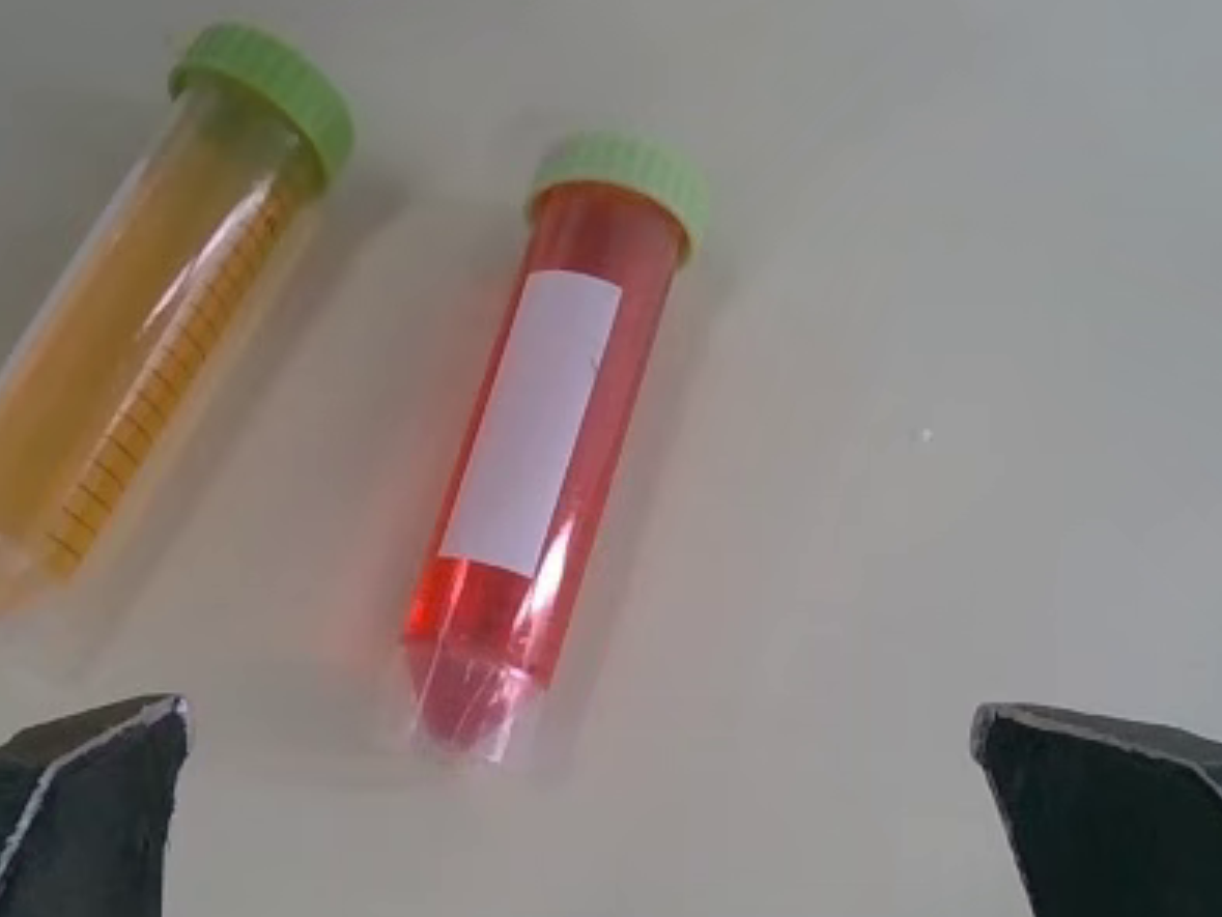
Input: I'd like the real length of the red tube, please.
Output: 10.9 centimetres
